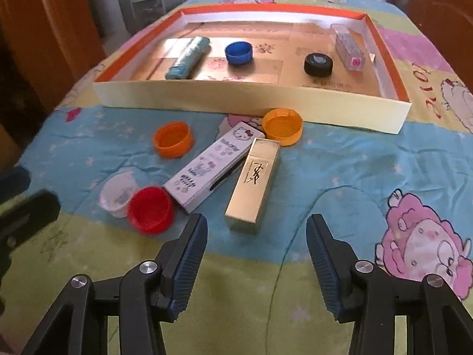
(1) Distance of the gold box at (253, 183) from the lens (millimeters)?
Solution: 142
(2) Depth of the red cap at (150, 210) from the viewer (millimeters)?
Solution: 147
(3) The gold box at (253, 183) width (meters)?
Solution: 0.019
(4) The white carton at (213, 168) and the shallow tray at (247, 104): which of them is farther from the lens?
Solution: shallow tray
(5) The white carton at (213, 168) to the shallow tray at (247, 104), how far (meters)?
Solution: 0.064
